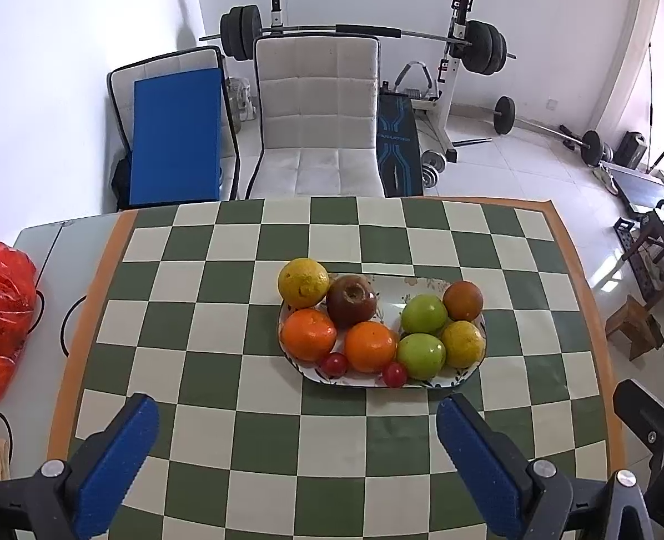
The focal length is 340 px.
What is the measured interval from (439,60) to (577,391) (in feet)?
6.89

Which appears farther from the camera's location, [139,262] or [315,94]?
[315,94]

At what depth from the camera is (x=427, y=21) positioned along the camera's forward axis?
5.256 ft

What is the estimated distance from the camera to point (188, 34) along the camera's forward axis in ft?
4.65

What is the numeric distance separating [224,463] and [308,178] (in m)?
0.89

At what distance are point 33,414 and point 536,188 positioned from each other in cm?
235.9

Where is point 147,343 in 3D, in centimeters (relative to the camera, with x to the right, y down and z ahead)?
(-25.5, 9.9, 41.6)

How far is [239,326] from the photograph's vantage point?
439 mm

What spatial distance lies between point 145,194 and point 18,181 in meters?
0.42

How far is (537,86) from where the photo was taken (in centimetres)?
191.0

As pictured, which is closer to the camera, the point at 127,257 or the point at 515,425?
the point at 515,425

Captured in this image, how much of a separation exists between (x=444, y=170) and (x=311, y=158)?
978 mm

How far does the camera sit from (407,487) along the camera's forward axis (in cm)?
32.8

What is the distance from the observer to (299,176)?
41.80 inches

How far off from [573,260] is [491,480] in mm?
630

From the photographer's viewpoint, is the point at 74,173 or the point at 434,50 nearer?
the point at 74,173

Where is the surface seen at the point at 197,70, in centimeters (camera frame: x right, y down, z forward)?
(-38.5, -61.8, 84.7)

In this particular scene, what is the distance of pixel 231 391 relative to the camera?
1.269ft

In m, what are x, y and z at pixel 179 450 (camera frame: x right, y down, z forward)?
(-0.181, 0.217, 0.337)

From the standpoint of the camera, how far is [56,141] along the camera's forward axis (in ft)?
2.11

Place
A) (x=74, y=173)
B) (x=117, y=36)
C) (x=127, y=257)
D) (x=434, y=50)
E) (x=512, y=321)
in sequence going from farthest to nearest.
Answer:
(x=434, y=50) → (x=117, y=36) → (x=74, y=173) → (x=127, y=257) → (x=512, y=321)

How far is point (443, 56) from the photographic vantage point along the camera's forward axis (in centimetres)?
163.6

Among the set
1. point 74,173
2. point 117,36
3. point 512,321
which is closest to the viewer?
point 512,321
